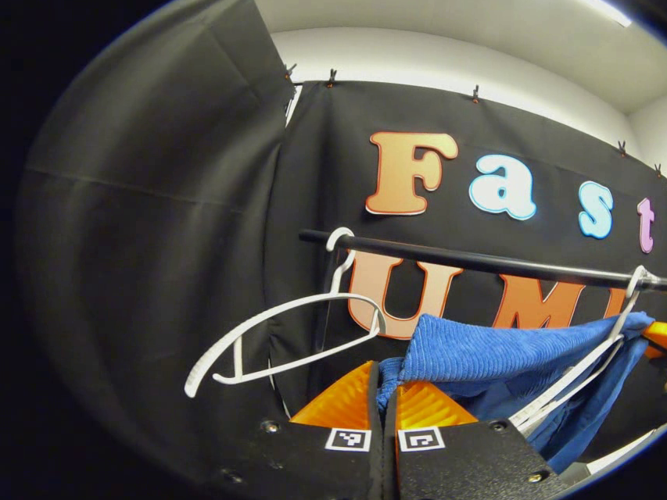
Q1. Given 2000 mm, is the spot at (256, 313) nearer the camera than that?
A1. Yes

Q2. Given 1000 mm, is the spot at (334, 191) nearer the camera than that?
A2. Yes

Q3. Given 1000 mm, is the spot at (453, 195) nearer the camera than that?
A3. Yes

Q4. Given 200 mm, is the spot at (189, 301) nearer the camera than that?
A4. No

